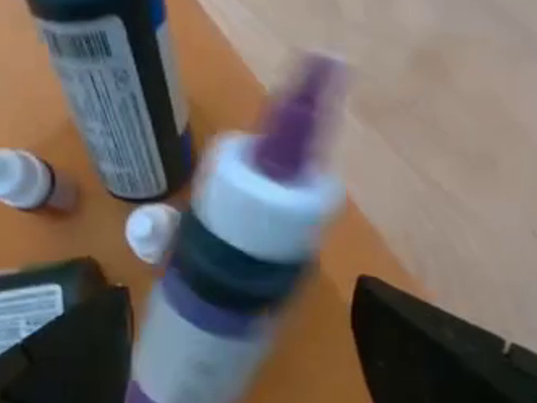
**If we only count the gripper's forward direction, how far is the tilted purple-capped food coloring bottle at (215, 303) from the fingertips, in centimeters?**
0.6 centimeters

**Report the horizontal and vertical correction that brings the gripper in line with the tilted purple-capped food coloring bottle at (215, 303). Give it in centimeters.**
Left 0.6 centimeters and down 0.5 centimeters

